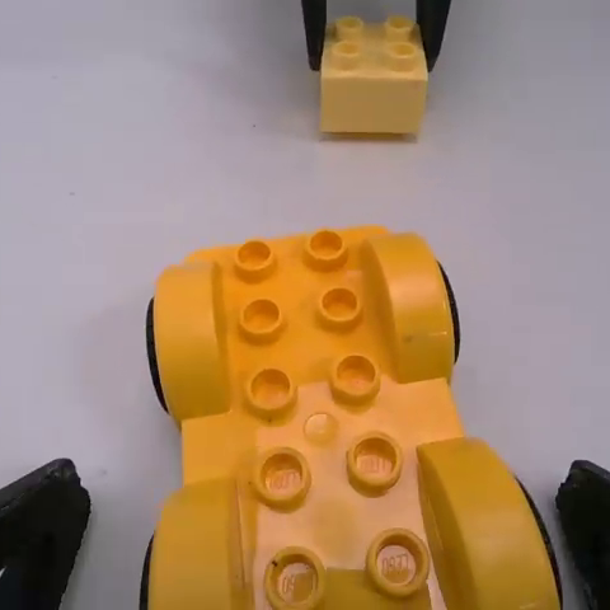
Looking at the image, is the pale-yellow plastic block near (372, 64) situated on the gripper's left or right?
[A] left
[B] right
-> [B] right
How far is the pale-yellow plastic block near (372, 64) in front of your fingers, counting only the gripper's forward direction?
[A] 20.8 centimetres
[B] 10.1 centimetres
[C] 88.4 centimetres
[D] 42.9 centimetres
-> [B] 10.1 centimetres
